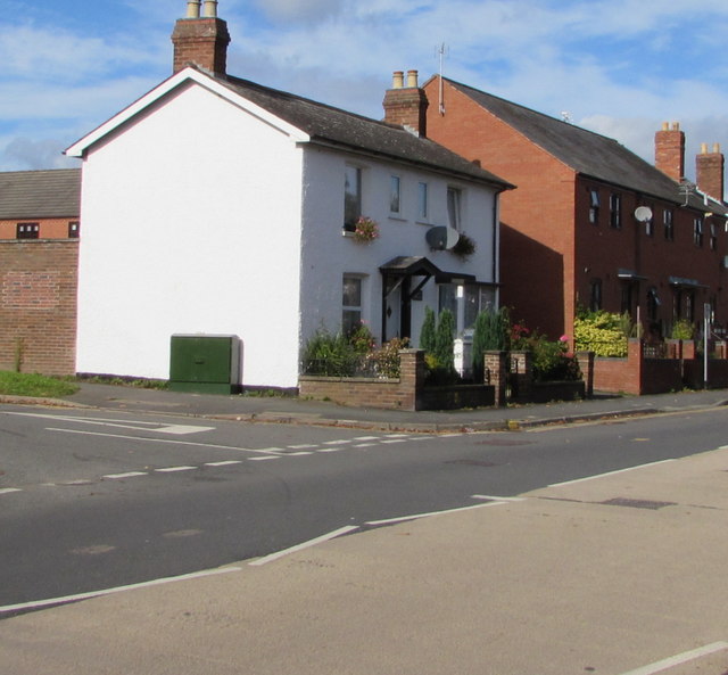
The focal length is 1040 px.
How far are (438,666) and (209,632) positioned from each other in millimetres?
1354

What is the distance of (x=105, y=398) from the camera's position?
21266 millimetres

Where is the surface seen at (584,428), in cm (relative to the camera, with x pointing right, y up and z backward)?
(419, -173, -1984)

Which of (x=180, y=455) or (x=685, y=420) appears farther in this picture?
(x=685, y=420)

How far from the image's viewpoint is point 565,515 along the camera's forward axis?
31.4 ft

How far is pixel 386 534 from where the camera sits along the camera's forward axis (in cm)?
868

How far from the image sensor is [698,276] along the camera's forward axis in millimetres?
44188

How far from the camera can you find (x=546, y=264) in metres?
34.5

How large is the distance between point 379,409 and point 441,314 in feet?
10.1

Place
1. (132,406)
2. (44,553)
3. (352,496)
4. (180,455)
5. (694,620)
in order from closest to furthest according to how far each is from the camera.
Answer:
(694,620)
(44,553)
(352,496)
(180,455)
(132,406)

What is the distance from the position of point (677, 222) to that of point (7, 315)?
27.4m

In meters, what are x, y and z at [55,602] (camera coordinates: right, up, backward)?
(-1.95, -1.67, -6.56)

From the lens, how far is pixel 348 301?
24.7 meters

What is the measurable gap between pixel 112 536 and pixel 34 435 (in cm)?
708

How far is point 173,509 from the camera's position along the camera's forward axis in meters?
9.85

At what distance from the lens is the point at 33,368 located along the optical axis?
1022 inches

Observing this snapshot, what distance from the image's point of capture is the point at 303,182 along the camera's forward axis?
901 inches

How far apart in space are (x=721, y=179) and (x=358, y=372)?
110 ft

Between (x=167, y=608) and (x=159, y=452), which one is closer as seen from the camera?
(x=167, y=608)

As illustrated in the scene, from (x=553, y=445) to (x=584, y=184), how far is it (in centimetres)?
2021

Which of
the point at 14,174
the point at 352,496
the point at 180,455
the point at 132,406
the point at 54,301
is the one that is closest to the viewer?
the point at 352,496

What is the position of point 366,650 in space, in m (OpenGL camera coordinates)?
(0.02, -1.69, -5.62)

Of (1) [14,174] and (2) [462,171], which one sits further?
(1) [14,174]
